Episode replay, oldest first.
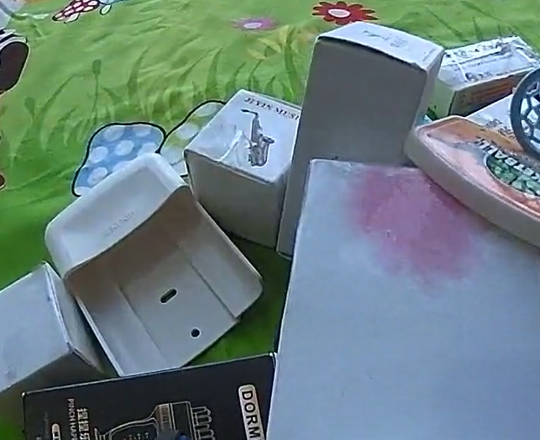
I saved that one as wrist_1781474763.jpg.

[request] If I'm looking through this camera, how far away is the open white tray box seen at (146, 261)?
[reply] roughly 20.8 cm
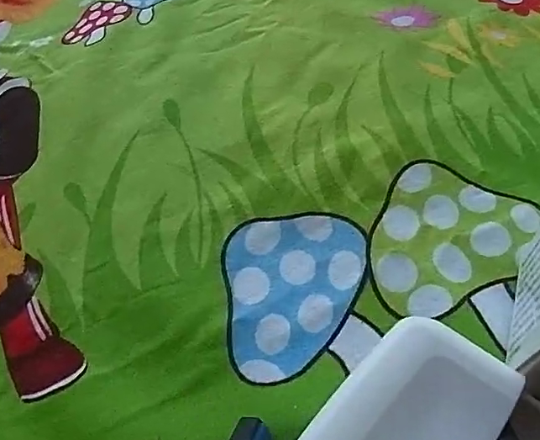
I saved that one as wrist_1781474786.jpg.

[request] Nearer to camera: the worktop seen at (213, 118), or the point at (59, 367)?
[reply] the point at (59, 367)
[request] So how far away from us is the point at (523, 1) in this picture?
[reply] roughly 20.5 cm
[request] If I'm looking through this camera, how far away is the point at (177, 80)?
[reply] roughly 20.2 cm
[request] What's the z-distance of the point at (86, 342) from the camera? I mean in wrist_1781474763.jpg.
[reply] roughly 17.6 cm
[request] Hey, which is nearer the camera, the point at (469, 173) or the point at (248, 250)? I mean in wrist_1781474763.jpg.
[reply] the point at (469, 173)
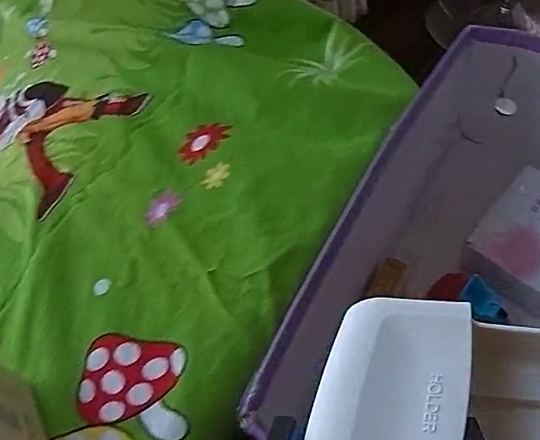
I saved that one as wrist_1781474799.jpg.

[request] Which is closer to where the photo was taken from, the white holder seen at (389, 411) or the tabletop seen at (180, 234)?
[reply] the white holder
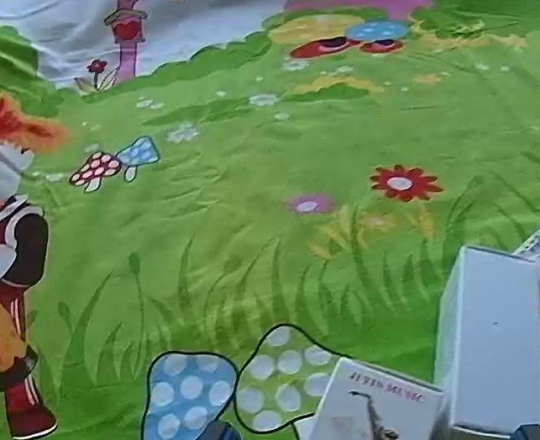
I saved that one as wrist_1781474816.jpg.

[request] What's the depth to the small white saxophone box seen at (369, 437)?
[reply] roughly 15.8 cm
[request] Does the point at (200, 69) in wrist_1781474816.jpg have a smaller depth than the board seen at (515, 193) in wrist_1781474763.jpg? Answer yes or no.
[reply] no
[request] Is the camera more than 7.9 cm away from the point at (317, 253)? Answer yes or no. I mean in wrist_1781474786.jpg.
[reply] yes
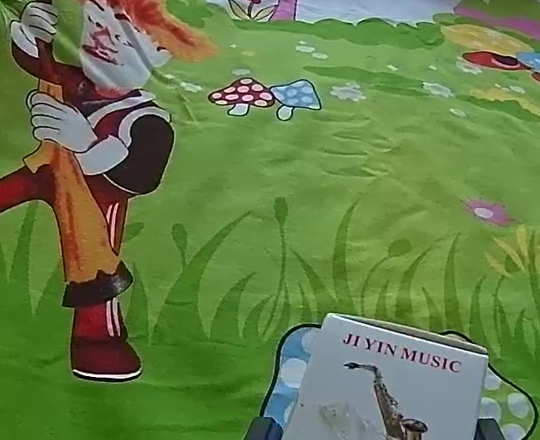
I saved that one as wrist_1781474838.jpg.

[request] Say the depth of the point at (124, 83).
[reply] roughly 27.7 cm
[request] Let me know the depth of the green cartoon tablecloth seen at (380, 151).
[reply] roughly 26.8 cm
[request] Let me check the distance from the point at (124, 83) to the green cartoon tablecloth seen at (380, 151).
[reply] roughly 14.7 cm
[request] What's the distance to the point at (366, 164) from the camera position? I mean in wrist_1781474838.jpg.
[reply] roughly 26.0 cm
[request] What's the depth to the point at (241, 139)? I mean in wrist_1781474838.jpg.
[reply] roughly 26.7 cm
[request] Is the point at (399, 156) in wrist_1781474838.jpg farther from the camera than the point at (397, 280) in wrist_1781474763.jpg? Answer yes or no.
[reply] yes
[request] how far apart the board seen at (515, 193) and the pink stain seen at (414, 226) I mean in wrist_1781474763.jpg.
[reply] roughly 3.0 cm
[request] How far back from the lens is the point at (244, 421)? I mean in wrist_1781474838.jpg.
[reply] roughly 16.4 cm
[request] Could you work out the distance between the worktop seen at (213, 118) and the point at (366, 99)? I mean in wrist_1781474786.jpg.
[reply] roughly 5.5 cm
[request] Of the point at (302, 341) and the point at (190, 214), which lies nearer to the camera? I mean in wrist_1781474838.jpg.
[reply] the point at (302, 341)
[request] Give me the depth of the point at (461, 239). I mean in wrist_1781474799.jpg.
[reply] roughly 35.5 cm
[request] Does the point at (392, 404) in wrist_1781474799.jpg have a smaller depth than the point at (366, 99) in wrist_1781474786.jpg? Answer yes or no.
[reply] yes
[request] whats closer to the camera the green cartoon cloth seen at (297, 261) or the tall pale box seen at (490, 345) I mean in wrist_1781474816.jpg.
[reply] the tall pale box
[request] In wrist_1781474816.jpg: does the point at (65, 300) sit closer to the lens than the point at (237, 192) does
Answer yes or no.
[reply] yes
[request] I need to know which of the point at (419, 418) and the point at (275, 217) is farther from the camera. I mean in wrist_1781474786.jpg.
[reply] the point at (275, 217)
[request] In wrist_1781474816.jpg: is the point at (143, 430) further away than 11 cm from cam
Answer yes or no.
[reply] yes
